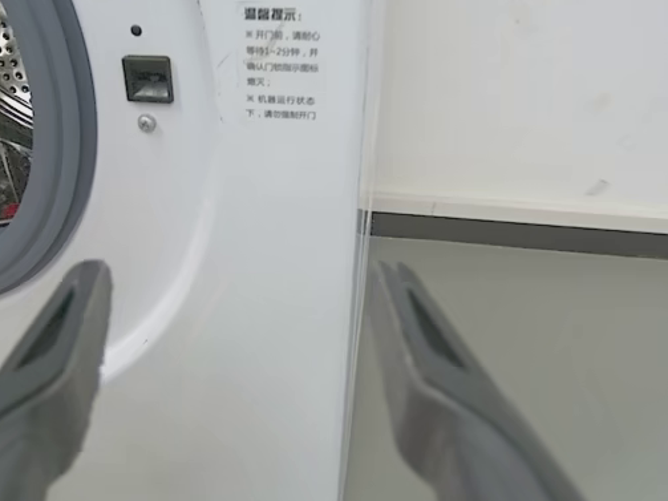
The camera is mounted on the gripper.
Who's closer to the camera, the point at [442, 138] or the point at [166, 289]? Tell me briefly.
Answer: Going with the point at [166, 289].
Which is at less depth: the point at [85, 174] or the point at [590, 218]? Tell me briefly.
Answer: The point at [85, 174] is closer to the camera.
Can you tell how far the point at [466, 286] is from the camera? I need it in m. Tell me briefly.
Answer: Roughly 0.944 m.
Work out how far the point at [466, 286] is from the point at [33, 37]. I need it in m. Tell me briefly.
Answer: Around 0.749 m.
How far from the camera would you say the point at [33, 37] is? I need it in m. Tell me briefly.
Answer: The camera is 0.282 m from the point at [33, 37].
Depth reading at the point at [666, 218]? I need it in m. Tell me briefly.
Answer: 0.949 m or so.
